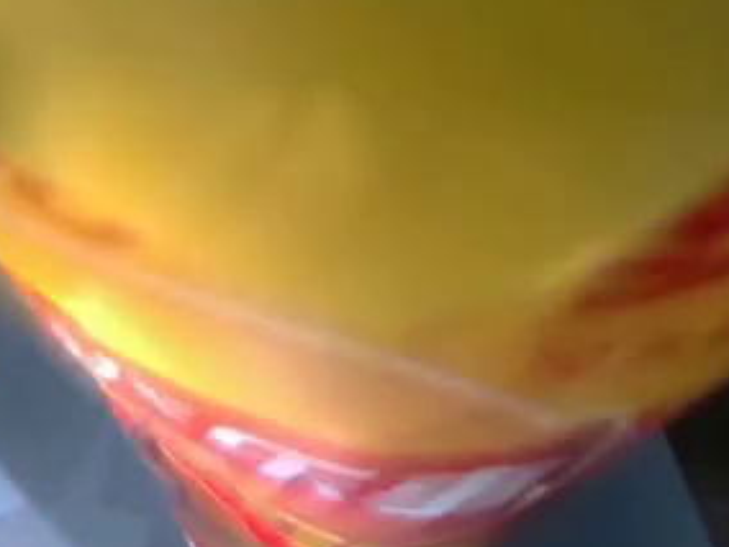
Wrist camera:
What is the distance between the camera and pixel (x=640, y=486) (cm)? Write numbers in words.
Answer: Twenty-four centimetres
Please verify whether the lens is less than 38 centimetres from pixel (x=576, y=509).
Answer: Yes
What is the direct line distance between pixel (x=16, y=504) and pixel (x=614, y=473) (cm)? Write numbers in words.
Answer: Seventeen centimetres
